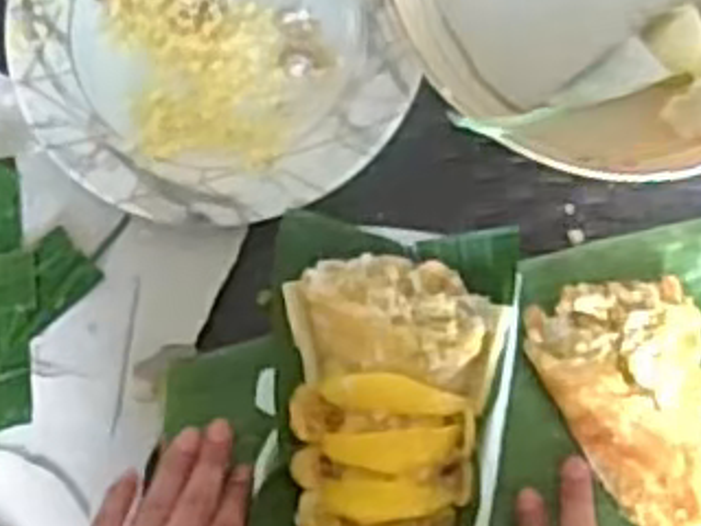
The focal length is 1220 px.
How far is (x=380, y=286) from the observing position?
0.60m

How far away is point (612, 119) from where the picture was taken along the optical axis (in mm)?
638

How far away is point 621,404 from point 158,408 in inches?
9.18

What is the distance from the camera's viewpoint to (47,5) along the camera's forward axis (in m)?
0.66

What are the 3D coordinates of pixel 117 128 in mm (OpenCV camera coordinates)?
(-125, -71, 650)

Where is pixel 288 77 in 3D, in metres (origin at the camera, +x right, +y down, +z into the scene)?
(-0.034, -0.098, 0.659)

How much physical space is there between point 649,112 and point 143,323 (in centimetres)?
28.1

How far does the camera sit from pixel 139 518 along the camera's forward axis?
0.57 metres

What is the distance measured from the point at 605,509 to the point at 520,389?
7.5 centimetres

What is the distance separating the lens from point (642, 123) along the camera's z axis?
0.63 metres

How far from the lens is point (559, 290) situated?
630 mm

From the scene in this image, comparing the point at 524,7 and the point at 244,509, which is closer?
the point at 244,509

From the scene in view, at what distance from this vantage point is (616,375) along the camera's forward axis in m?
0.61

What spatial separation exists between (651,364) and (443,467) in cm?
11.6

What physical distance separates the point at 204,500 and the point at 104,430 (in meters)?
0.08

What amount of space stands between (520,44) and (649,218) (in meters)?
0.11

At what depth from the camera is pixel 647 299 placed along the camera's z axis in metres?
0.62

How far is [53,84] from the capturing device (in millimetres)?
651

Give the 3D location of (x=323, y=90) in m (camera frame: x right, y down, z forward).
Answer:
(-0.015, -0.090, 0.655)
